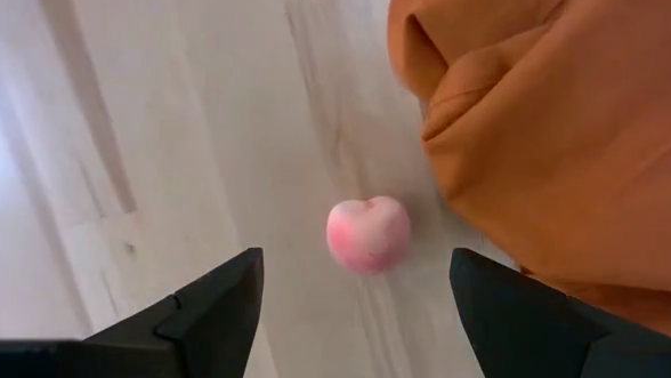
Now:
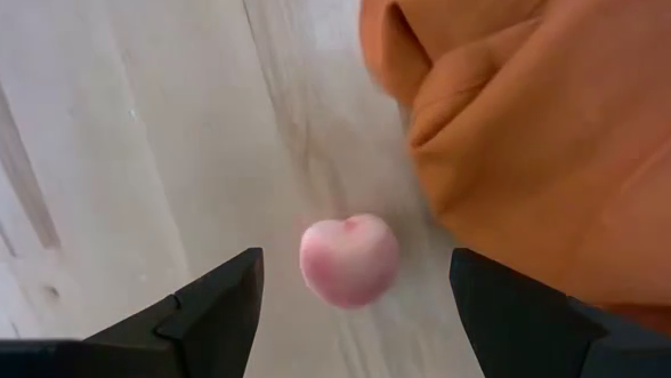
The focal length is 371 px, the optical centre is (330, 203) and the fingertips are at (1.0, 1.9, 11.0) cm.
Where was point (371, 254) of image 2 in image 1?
[386, 232]
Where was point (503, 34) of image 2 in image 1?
[514, 39]
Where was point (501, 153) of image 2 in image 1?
[507, 147]
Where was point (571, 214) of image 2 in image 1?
[571, 204]
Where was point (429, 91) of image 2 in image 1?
[442, 91]
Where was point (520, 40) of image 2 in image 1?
[529, 45]
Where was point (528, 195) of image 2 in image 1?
[533, 186]
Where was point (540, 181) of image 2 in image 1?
[545, 173]
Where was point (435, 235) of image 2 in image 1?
[446, 216]
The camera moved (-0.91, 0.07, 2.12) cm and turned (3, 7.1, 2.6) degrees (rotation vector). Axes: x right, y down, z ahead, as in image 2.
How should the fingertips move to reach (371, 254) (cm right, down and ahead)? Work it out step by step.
Same point in image 1: (386, 232)
Lens distortion: small
Without the rotation = (386, 232) rotated by (-3, -7.1, -2.6) degrees = (341, 250)
Parallax in x = 341 - 371 = -30 px
Pixels from centre = 341 - 330 = 11 px
Depth = (focal length * move right - pixels from centre * move ahead) / parallax = (371 * (-0.91) - 11 * 2.12) / (-30) = (-337.61 - 23.32) / (-30) = -360.93 / (-30) = 12.0 cm
Right of the camera = (x - centre x) * depth / focal length = (371 - 330) * 12.0 / 371 = 1.3 cm
Down from the camera = (y - centre y) * depth / focal length = (254 - 203) * 12.0 / 371 = 1.6 cm
Offset = (right, down, depth) - fingertips = (1.3, 1.6, 12.0) - (1.0, 1.9, 11.0) = (0.3, -0.3, 1.0) cm
Would closing now pinch that exact spot? maybe
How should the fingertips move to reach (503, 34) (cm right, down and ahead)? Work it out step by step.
Same point in image 1: (514, 39)
Lens distortion: small
Without the rotation = (514, 39) rotated by (-3, -7.1, -2.6) degrees = (450, 63)
Parallax in x = 450 - 503 = -53 px
Pixels from centre = 450 - 330 = 120 px
Depth = (focal length * move right - pixels from centre * move ahead) / parallax = (371 * (-0.91) - 120 * 2.12) / (-53) = (-337.61 - 254.4) / (-53) = -592.01 / (-53) = 11.2 cm
Right of the camera = (x - centre x) * depth / focal length = (503 - 330) * 11.2 / 371 = 5.2 cm
Down from the camera = (y - centre y) * depth / focal length = (34 - 203) * 11.2 / 371 = -5.1 cm
Offset = (right, down, depth) - fingertips = (5.2, -5.1, 11.2) - (1.0, 1.9, 11.0) = (4.2, -7.0, 0.2) cm
Would closing now pinch that exact spot? no
